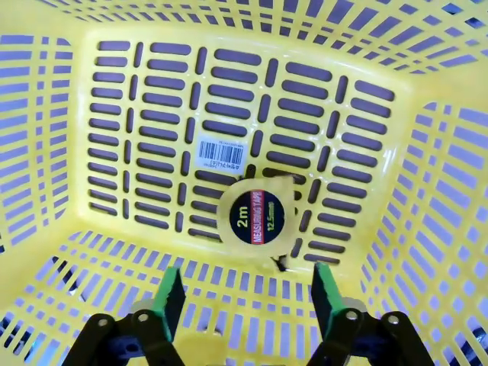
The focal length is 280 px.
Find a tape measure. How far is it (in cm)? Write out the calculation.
Location: (257, 216)
Endpoints: (217, 221), (293, 215)
Size in pixels = √((293 − 217)² + (221 − 215)²) = 76 px
Physical size ≈ 5.8 cm
Distance = focal length × physical size ÷ size in pixels = 280 × 5.8 ÷ 76 = 21.4 cm
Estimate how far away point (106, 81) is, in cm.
20.3
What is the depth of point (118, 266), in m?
0.213
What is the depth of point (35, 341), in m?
0.130
